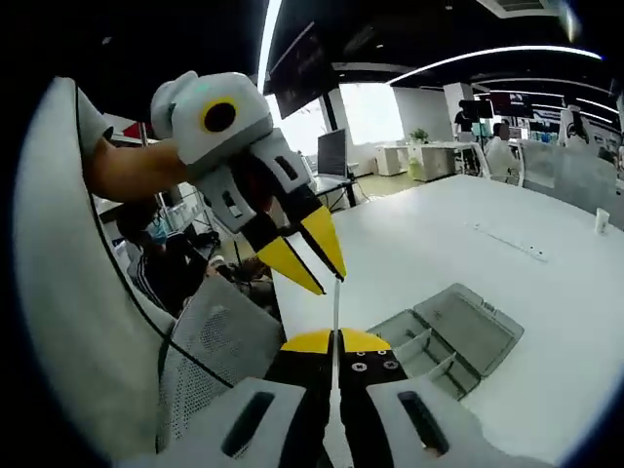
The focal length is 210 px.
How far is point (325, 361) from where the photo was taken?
0.072m

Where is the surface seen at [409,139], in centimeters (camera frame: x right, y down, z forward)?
(213.8, -256.3, 468.1)

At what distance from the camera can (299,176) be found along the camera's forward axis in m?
0.144

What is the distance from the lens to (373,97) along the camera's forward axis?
13.510 ft

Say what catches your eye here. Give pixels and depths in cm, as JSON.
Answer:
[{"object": "white tabletop", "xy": [458, 244], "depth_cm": 45.9}]

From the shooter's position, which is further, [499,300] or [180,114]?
[499,300]

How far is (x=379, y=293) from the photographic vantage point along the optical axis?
39.0 cm

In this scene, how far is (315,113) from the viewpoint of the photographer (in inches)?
147.23

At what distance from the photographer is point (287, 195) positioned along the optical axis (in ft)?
0.460

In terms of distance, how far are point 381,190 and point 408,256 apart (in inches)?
129.88

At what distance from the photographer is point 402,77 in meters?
3.771

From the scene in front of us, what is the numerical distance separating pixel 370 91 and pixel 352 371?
5481 millimetres

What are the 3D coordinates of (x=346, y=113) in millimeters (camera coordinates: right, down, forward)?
(442, -2893, 4174)

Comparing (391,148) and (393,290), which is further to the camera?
(391,148)

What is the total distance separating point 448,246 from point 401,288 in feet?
0.648

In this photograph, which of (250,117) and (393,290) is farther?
(393,290)

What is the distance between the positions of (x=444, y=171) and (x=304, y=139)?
2.959m

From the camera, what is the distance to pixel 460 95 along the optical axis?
3562 mm
